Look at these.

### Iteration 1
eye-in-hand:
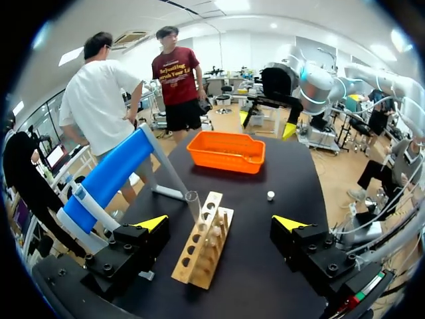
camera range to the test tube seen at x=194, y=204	229 mm
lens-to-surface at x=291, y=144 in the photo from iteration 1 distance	673 mm
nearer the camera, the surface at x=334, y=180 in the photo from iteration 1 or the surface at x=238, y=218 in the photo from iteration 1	The surface at x=238, y=218 in the photo from iteration 1

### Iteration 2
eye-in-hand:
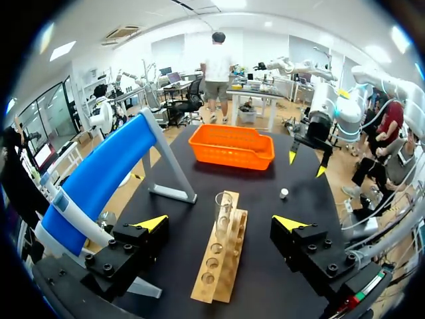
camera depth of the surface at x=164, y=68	4163 mm

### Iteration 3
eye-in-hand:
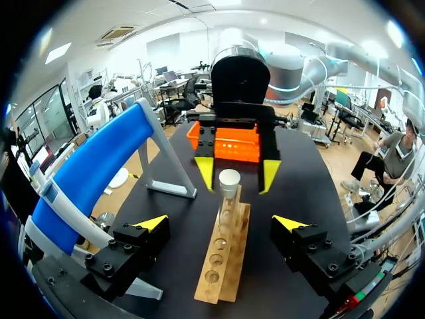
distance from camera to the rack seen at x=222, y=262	187 mm
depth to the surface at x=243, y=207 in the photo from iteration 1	425 mm
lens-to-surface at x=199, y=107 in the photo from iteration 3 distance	3149 mm
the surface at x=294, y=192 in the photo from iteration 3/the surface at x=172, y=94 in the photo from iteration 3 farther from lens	The surface at x=172, y=94 in the photo from iteration 3
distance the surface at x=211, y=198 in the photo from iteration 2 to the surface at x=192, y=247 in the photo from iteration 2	156 mm
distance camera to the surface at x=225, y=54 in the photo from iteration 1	3793 mm
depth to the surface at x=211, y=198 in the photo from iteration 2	409 mm
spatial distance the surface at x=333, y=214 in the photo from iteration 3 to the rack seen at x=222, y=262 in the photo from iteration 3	358 mm
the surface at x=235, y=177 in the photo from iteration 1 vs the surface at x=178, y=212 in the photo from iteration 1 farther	The surface at x=235, y=177 in the photo from iteration 1
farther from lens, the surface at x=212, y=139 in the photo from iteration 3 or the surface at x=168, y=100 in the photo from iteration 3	The surface at x=168, y=100 in the photo from iteration 3
